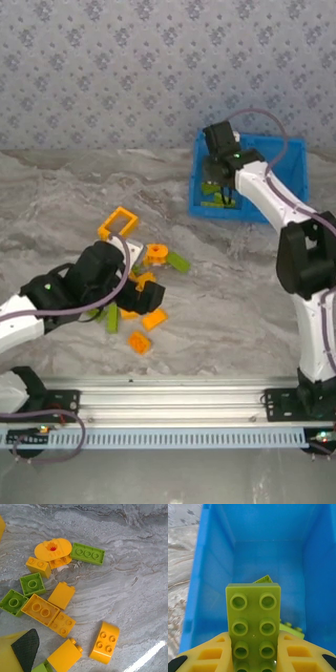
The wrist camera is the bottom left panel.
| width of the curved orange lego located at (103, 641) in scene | 0.032 m. |
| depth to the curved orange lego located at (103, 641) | 0.227 m. |
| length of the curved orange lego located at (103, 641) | 0.061 m. |
